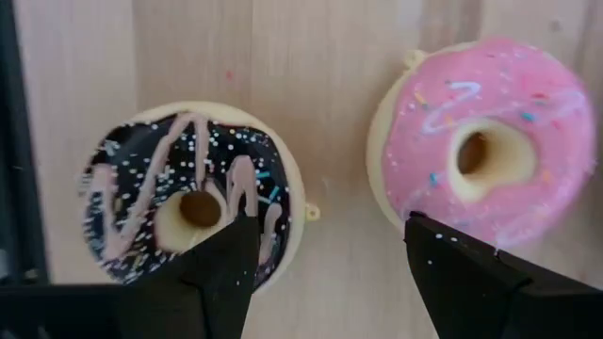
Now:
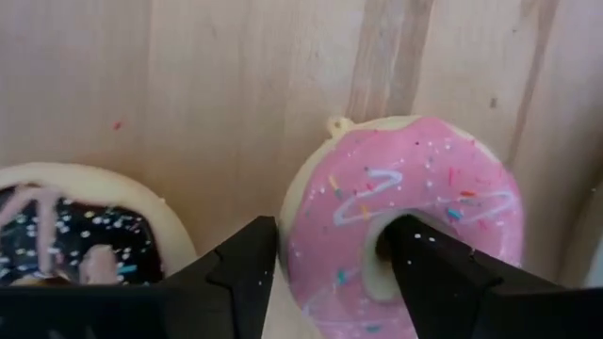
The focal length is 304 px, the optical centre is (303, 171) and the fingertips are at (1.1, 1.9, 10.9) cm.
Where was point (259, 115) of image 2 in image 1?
[344, 57]
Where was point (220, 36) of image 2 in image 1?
out of view
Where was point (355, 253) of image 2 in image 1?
[443, 157]
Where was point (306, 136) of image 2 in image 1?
[385, 72]
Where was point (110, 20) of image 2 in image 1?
out of view
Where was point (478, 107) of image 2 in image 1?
[540, 32]
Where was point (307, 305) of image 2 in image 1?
[403, 208]
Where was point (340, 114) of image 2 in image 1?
[414, 49]
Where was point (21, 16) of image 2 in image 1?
out of view
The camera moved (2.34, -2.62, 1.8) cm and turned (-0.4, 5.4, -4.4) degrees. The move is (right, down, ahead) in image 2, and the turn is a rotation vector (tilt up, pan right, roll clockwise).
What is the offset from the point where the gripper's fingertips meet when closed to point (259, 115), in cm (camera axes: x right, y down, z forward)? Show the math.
In image 1: (344, 57)
Lens distortion: small
Without the rotation = (344, 57) rotated by (0.4, -5.4, 4.4) degrees = (324, 58)
Shift in x = 324 - 259 = 65 px
Pixels from centre = 324 - 303 = 21 px
Depth = (focal length * move right - pixels from centre * move ahead) / shift = (304 * 2.34 - 21 * 1.8) / 65 = (711.36 - 37.8) / 65 = 673.56 / 65 = 10.4 cm
Right of the camera = (x - centre x) * depth / focal length = (259 - 303) * 10.4 / 304 = -1.5 cm
Down from the camera = (y - centre y) * depth / focal length = (115 - 171) * 10.4 / 304 = -1.9 cm
Offset = (right, down, depth) - fingertips = (-1.5, -1.9, 10.4) - (1.1, 1.9, 10.9) = (-2.6, -3.8, -0.5) cm
Is that point where the fingertips would close? no
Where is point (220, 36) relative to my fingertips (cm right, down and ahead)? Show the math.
In image 1: out of view, so can't triangulate
Depth by eye ≈ 9.8 cm
Right of the camera = (x - centre x) * depth / focal length = (220 - 303) * 9.8 / 304 = -2.7 cm
Down from the camera = (y - centre y) * depth / focal length = (36 - 171) * 9.8 / 304 = -4.4 cm
Offset = (right, down, depth) - fingertips = (-2.7, -4.4, 9.8) - (1.1, 1.9, 10.9) = (-3.8, -6.3, -1.1) cm
Is that point where the fingertips would close? no
